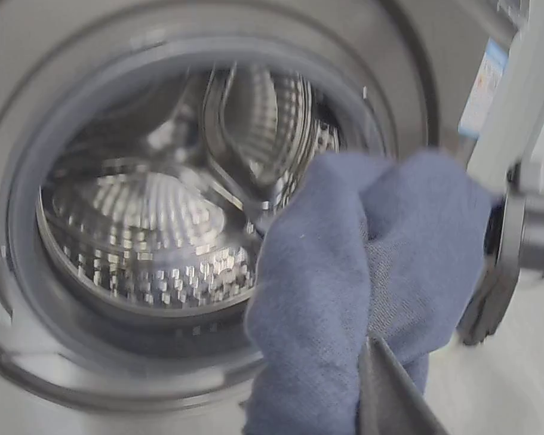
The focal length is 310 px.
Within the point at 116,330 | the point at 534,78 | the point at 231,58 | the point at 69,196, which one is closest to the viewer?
the point at 231,58

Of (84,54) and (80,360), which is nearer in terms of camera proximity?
(84,54)

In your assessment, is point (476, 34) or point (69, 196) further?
point (69, 196)

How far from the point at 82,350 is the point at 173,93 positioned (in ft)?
1.115

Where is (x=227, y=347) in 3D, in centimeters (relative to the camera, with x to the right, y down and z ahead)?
(-5.0, 14.0, 33.3)

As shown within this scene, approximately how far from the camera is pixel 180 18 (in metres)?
0.149

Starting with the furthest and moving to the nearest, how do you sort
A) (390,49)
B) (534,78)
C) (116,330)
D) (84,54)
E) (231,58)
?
(534,78) > (116,330) > (390,49) > (231,58) > (84,54)

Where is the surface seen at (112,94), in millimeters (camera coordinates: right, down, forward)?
(-89, -63, 154)

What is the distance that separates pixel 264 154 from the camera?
568 millimetres

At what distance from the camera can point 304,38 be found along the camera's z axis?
0.183m

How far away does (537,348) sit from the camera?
80.5 cm

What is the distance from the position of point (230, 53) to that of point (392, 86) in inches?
5.75

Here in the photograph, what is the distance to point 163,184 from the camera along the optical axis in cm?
50.9

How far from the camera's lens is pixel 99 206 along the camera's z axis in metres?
0.477

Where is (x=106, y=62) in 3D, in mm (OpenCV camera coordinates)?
(-91, -77, 145)

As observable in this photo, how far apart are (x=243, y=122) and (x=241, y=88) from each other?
0.193ft

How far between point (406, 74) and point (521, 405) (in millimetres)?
920

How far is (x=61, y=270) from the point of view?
0.255 metres

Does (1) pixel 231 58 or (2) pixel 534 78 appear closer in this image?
(1) pixel 231 58

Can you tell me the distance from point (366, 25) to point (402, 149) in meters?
0.131

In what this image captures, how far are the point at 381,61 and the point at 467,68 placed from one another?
0.390ft

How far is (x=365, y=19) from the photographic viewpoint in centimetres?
19.1

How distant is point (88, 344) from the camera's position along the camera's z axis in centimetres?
24.0
